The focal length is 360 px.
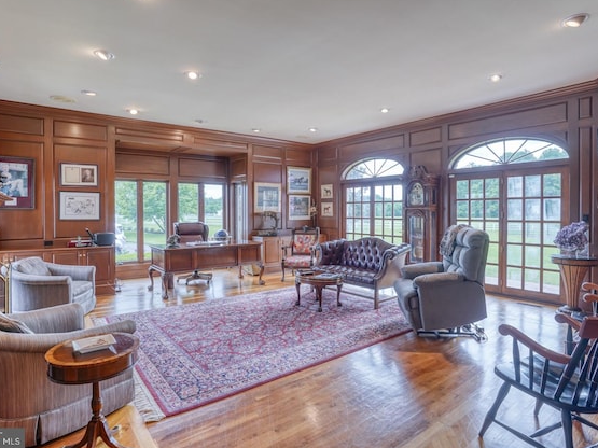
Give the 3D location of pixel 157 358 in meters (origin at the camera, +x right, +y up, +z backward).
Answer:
(-1.29, -1.23, -3.29)

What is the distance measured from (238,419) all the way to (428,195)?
4.85 m

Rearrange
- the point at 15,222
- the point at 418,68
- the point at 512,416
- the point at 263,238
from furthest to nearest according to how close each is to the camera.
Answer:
the point at 263,238, the point at 15,222, the point at 418,68, the point at 512,416

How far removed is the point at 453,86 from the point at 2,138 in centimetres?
635

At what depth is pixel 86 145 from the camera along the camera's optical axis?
19.2 feet

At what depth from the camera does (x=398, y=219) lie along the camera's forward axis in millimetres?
6856

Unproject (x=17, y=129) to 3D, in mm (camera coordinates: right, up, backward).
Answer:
(-4197, 1407, -5333)

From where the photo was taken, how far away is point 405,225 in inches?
255

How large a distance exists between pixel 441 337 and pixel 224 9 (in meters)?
3.68

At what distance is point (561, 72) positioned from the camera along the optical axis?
4165mm

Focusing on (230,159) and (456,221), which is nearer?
(456,221)

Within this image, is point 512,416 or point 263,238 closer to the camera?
point 512,416

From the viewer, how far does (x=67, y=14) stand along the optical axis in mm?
2879

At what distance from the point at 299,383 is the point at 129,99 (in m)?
4.49

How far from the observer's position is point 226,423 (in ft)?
7.53

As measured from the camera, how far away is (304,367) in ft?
10.2

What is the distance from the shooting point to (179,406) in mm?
2483

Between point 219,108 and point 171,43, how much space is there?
7.11 feet

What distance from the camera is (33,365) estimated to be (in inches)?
79.0

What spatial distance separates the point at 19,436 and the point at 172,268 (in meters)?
3.57

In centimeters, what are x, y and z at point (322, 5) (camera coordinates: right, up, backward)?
(18, 169, -279)

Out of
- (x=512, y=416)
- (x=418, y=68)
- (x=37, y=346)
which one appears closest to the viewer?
(x=37, y=346)
